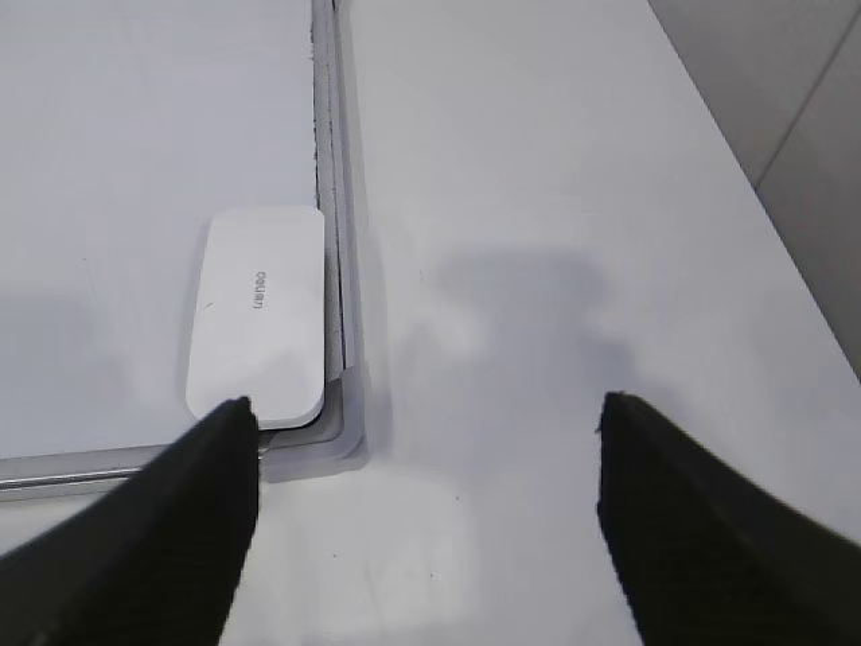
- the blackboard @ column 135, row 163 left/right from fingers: left by 18.2 cm
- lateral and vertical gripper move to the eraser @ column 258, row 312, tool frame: left by 7.9 cm; down by 6.8 cm
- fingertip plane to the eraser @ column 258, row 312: 19.6 cm
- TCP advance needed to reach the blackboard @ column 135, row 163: 33.1 cm
